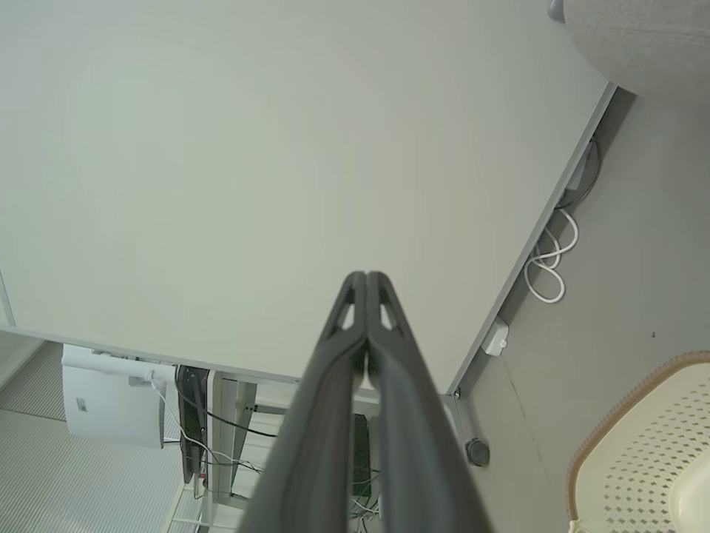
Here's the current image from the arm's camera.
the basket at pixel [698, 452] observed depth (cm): 40.4
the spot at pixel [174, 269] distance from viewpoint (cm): 82.4
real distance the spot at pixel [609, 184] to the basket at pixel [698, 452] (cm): 47.4
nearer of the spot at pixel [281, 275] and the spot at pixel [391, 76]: spot at pixel [391, 76]
